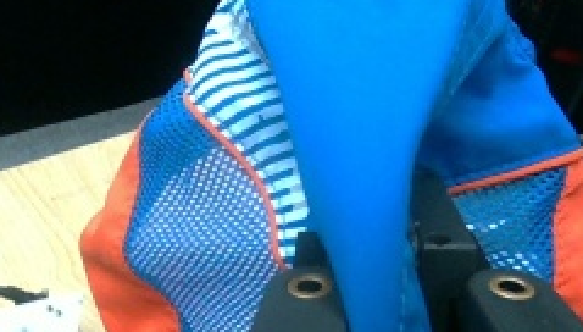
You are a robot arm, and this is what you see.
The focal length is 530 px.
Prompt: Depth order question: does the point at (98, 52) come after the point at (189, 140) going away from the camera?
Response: Yes

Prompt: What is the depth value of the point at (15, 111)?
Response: 150.1 cm

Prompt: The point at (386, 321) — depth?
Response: 7.0 cm

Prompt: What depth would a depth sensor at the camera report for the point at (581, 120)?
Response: 196.8 cm

